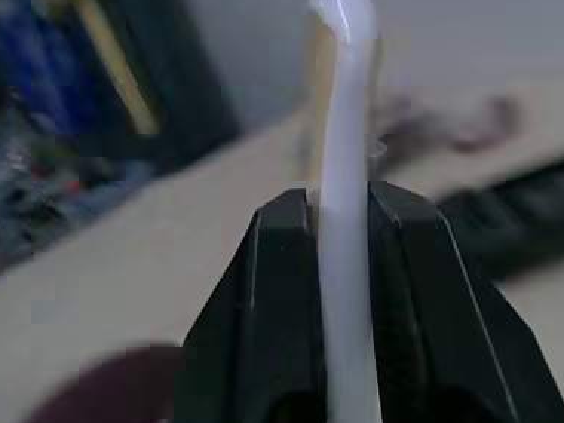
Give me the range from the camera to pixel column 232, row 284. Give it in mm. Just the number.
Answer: 71
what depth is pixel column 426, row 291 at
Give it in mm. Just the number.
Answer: 66
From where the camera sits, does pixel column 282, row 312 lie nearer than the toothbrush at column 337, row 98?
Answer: yes
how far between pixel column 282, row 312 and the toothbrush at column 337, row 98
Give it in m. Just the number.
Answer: 0.04
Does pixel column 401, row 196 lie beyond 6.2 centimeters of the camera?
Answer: yes
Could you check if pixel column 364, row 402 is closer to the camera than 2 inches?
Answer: no
